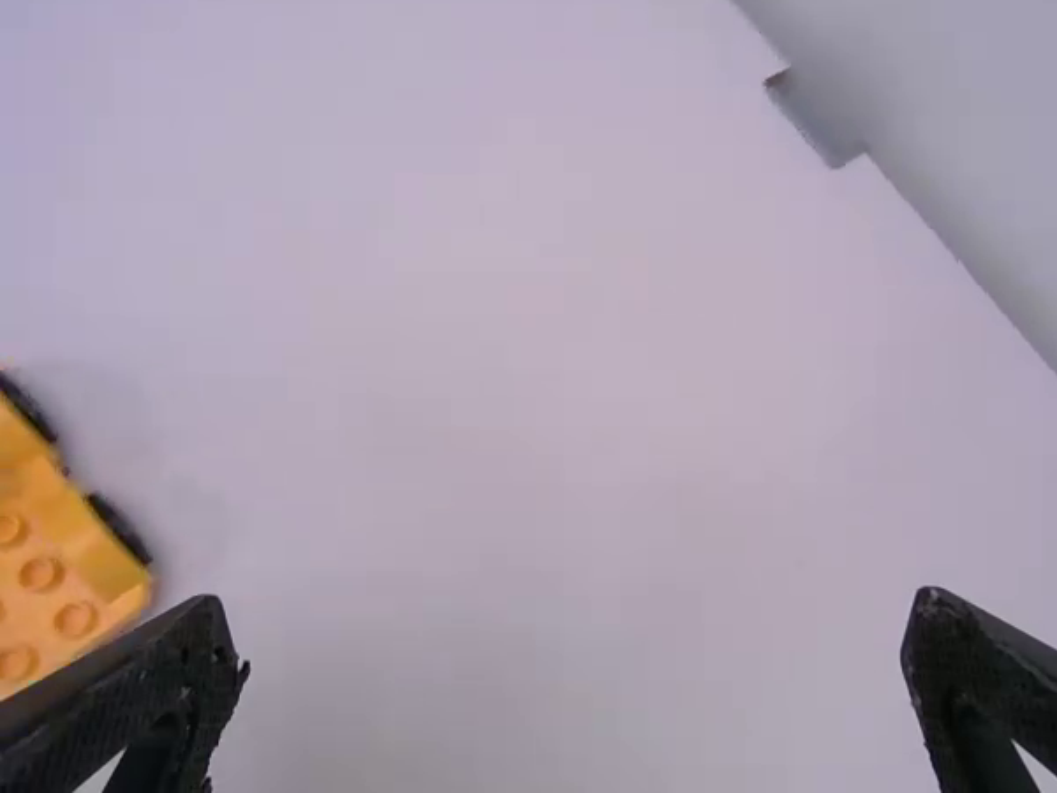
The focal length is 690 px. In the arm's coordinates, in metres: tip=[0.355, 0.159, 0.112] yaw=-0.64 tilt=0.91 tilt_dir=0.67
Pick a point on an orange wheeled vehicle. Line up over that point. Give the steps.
Orange wheeled vehicle: at (62, 555)
Spot straight below the gripper: (432, 661)
Offset right in the picture ≈ -0.104 m
Offset up in the picture ≈ 0.025 m
Picture right, in the arm's axes = (cos(yaw), sin(yaw)) = (cos(-0.64), sin(-0.64)) = (0.802, -0.597)
Picture up, in the arm's axes = (-sin(yaw), cos(yaw)) = (0.597, 0.802)
Move = offset right * picture right + offset up * picture up = -0.104 * (0.802, -0.597) + 0.025 * (0.597, 0.802) = (-0.068, 0.082) m
Goal = tip + move = (0.355, 0.159) + (-0.068, 0.082) = (0.287, 0.241) m
Length of the move = sqrt((-0.068)^2 + 0.082^2) = 0.107 m
Lined up before moving (within 0.02 m)? 0.107 >= 0.02, so no
